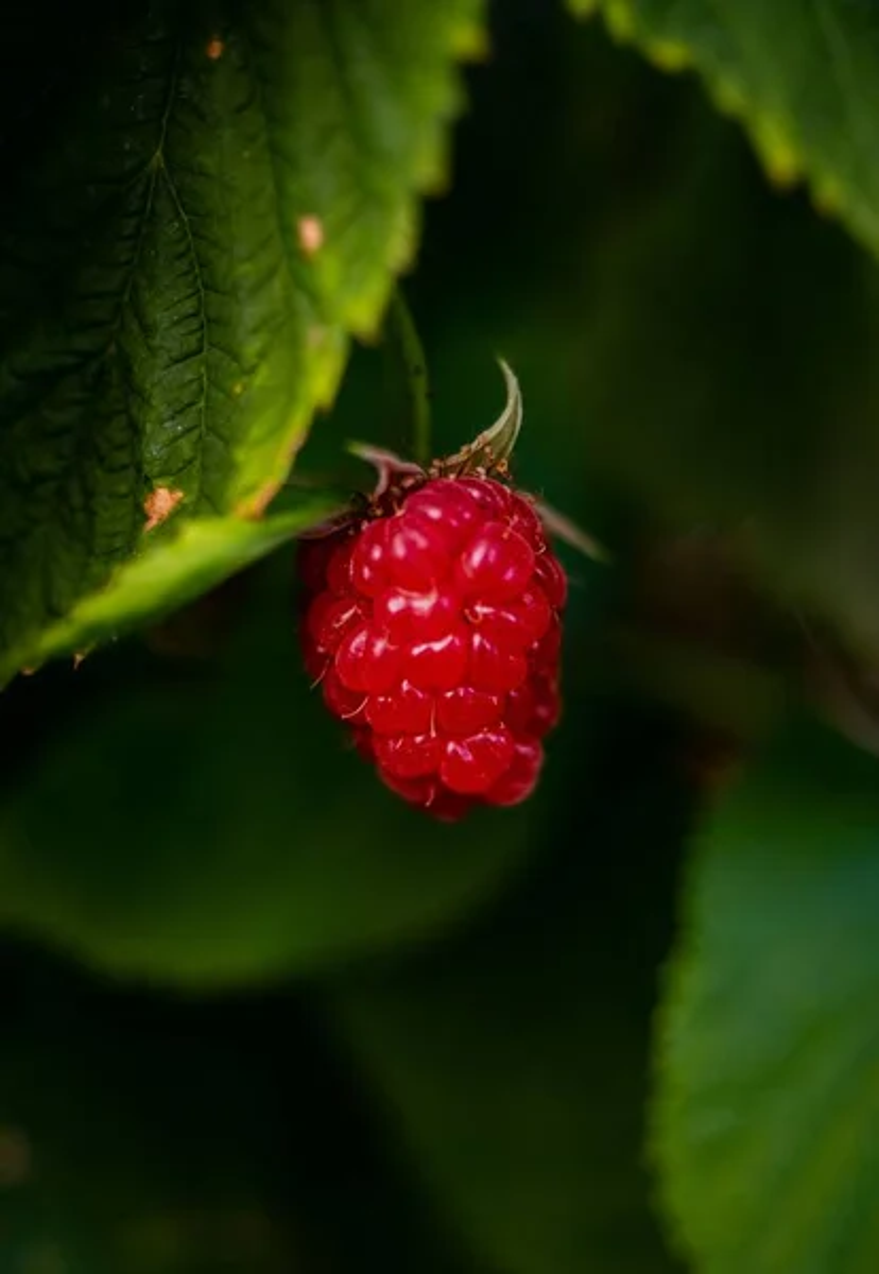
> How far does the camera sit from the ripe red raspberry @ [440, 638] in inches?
It's 6.5 in away.
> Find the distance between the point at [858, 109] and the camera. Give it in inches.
It's roughly 7.0 in from the lens.
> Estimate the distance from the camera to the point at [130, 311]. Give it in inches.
Looks like 6.3 in.
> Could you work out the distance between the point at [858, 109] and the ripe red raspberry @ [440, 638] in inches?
Around 2.0 in, point to point.
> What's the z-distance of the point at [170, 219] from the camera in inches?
6.3 in from the camera.
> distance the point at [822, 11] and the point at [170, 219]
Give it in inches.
Somewhere around 2.0 in.
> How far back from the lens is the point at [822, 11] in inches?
That's 7.0 in.
